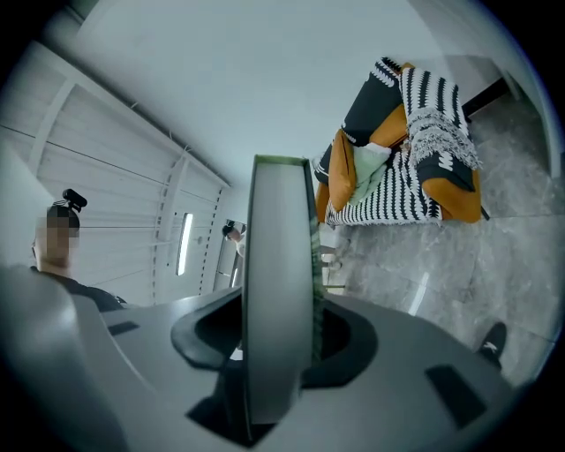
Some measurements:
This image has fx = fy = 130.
- Of the two, pixel (162,159) and pixel (238,200), which is closest to the camera?
A) pixel (162,159)
B) pixel (238,200)
- A
- Give me the depth of pixel (335,213).
A) 1.31 m
B) 2.00 m
- A
- Check if pixel (177,241) is closer to camera than pixel (238,136).
A) No
B) Yes
- A
- Depth estimate for pixel (169,280), please.
A) 0.62 m
B) 2.27 m
C) 1.19 m
D) 0.32 m
- B
